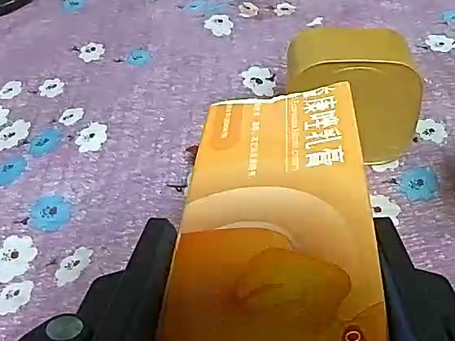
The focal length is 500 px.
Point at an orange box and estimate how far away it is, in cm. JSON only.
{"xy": [271, 336], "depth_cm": 8.8}
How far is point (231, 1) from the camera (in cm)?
41.2
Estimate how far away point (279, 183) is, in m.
0.12
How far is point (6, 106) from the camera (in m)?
0.29
